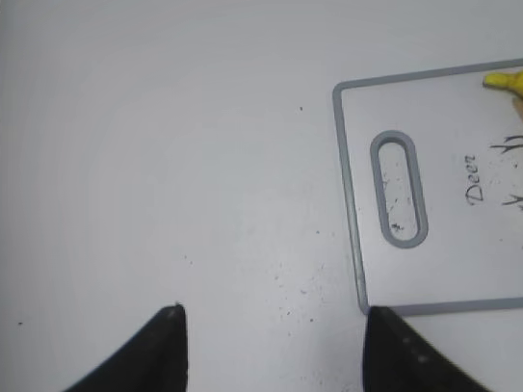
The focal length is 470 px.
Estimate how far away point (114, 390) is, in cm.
7.9
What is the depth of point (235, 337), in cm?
42.8
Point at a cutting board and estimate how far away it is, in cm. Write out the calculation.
Location: (444, 242)
Endpoints: (451, 68), (471, 309)
Size in the image = sqrt((471 - 451)^2 + (309 - 68)^2) = 242 px
True size ≈ 22.0 cm
Depth = focal length * true size / size in the image = 470 * 22.0 / 242 = 42.7 cm
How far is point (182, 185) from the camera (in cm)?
46.6
